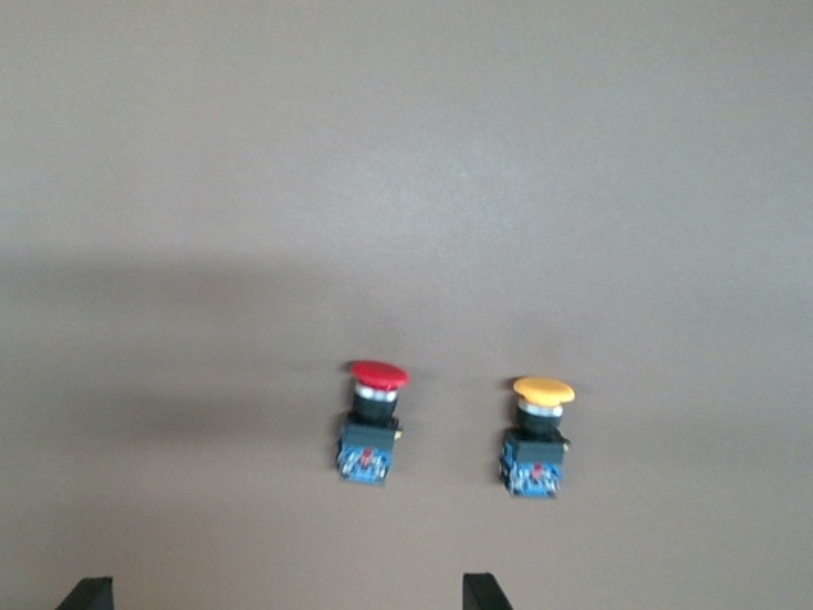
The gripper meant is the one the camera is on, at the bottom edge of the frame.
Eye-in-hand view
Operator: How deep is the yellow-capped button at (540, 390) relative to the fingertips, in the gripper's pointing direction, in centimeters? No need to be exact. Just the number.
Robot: 22
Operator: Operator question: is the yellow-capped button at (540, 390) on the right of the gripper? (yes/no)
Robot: Yes
